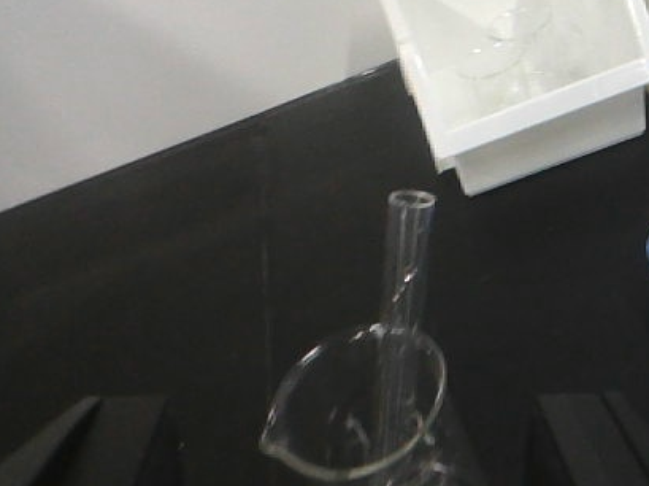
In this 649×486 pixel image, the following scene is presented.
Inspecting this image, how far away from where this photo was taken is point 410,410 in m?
0.316

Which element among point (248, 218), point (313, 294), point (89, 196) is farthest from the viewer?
point (89, 196)

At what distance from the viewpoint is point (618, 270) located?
463mm

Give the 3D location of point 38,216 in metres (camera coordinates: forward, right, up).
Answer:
(0.827, -0.299, 0.027)

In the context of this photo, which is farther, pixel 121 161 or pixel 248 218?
pixel 121 161

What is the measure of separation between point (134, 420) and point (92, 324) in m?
0.553

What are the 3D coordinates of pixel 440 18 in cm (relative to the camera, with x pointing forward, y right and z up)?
(69.8, 10.3, 20.0)

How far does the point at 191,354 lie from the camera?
21.95 inches

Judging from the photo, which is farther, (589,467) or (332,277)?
(332,277)

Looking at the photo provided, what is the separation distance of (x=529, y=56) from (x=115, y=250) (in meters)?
0.396

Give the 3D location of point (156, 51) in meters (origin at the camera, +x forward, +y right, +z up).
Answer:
(0.764, -0.163, 0.184)

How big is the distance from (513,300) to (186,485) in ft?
0.740

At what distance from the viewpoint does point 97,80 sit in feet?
2.545

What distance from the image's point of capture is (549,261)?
1.608 feet

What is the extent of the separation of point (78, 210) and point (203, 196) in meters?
0.160

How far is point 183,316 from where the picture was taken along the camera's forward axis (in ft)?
1.956

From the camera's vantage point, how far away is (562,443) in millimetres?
98

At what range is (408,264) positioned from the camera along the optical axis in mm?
306

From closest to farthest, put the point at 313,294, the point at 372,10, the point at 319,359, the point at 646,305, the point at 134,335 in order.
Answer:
the point at 319,359, the point at 646,305, the point at 313,294, the point at 134,335, the point at 372,10

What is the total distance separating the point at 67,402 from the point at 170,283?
0.122 metres

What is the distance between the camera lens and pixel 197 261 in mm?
648

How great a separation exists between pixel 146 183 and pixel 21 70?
0.513 feet

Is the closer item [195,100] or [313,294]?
[313,294]
